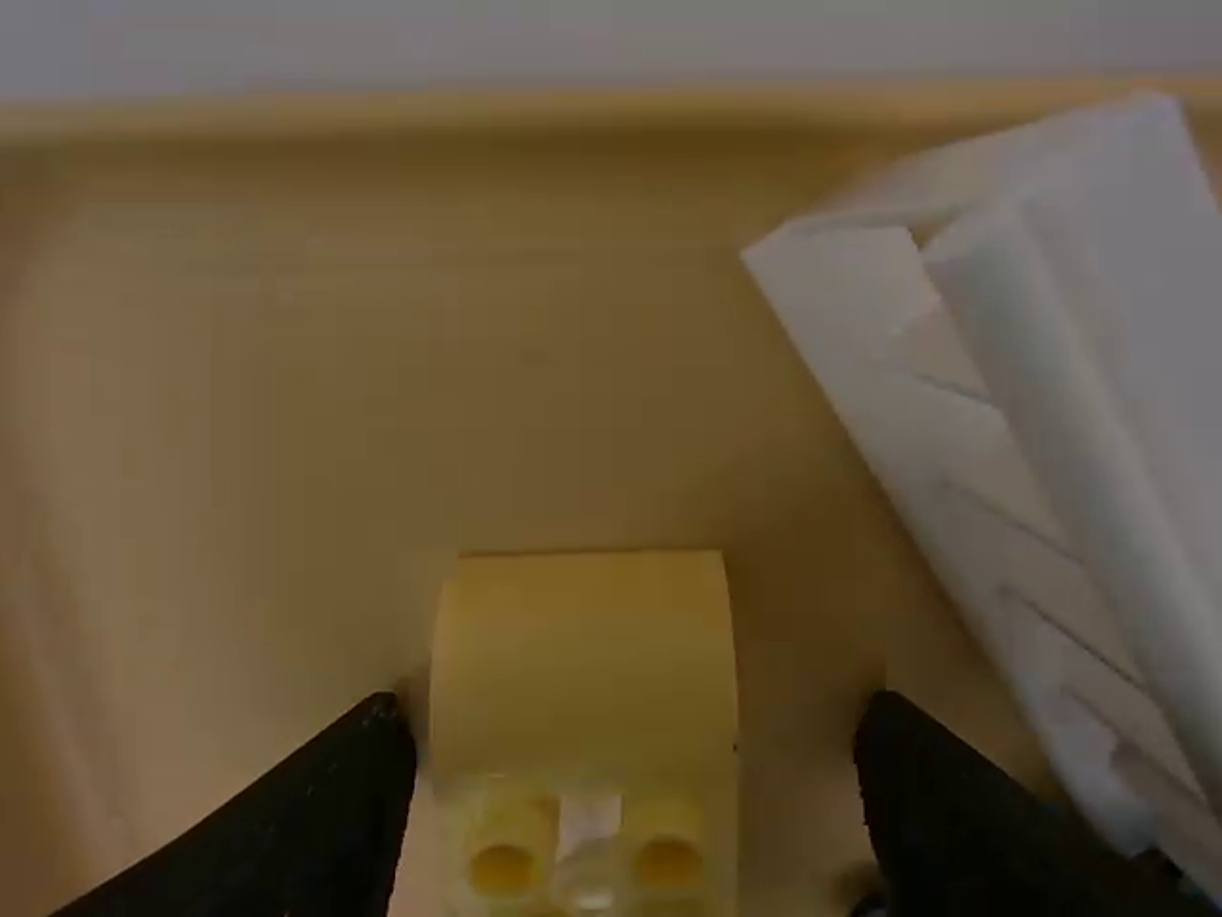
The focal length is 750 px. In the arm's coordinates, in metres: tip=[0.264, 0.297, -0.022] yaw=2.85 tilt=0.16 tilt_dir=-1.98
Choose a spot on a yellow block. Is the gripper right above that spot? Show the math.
Yellow block: at (583, 660)
Spot straight below the gripper: (631, 736)
Gap right in the image ≈ -0.005 m
Gap up in the image ≈ 0.018 m
Image right, in the arm's axes = (cos(yaw), sin(yaw)) = (cos(2.85), sin(2.85)) = (-0.958, 0.287)
Image up, in the arm's axes = (-sin(yaw), cos(yaw)) = (-0.287, -0.958)
Move = gap right * image right + gap up * image up = -0.005 * (-0.958, 0.287) + 0.018 * (-0.287, -0.958) = (0.000, -0.019) m
Target = tip + move = (0.264, 0.297) + (0.000, -0.019) = (0.264, 0.278) m
Length of the move = sqrt(0.000^2 + (-0.019)^2) = 0.019 m
Lined up (within 0.02 m)? 0.019 < 0.02, so yes
